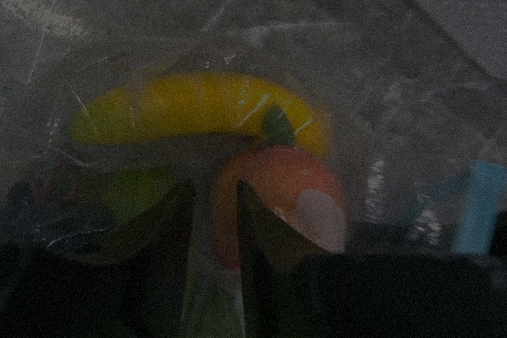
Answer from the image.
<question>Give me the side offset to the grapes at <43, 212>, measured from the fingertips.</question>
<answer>Left 7.9 centimeters.</answer>
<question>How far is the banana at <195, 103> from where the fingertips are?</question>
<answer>4.4 centimeters.</answer>
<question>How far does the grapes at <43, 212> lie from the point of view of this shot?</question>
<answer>15.6 centimeters.</answer>
